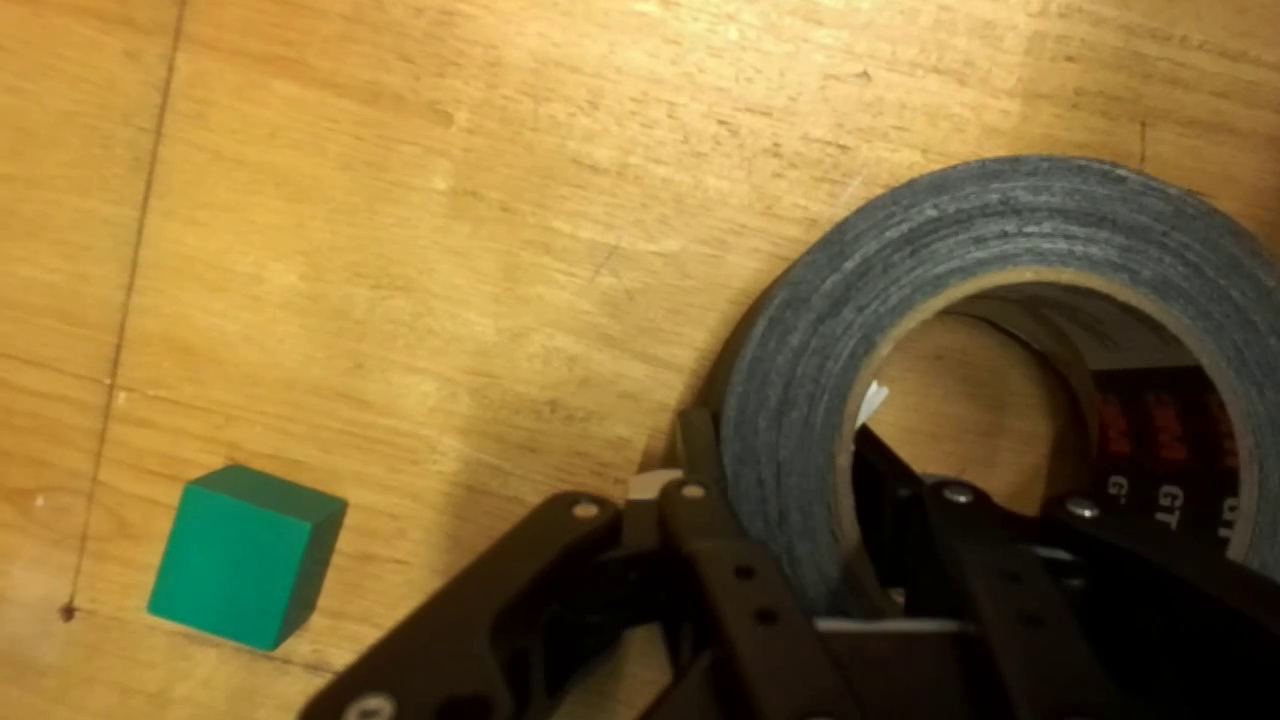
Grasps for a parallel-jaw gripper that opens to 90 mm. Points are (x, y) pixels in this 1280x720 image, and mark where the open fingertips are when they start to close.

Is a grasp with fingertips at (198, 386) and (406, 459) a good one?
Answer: No

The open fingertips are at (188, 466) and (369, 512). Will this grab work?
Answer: Yes

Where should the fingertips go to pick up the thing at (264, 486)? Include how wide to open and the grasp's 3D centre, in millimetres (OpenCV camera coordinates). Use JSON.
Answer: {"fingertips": [[159, 512], [366, 581]], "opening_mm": 54, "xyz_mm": [-96, 46, 185]}

